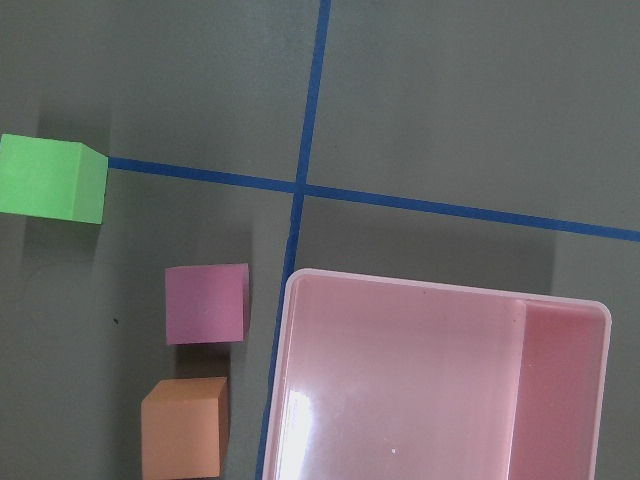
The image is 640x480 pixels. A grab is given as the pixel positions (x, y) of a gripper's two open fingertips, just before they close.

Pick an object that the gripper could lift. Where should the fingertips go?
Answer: [[161, 302], [257, 298]]

